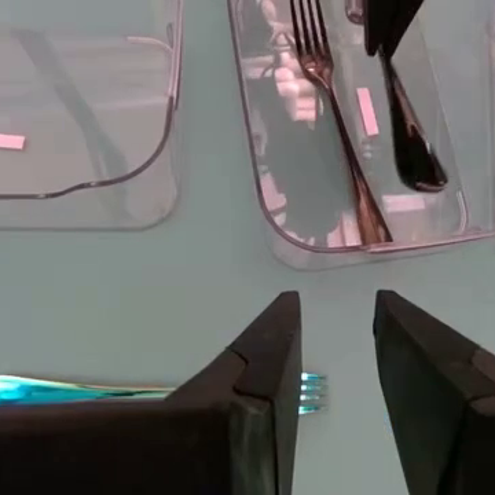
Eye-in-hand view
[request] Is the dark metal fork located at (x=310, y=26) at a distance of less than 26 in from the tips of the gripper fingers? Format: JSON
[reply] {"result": true}
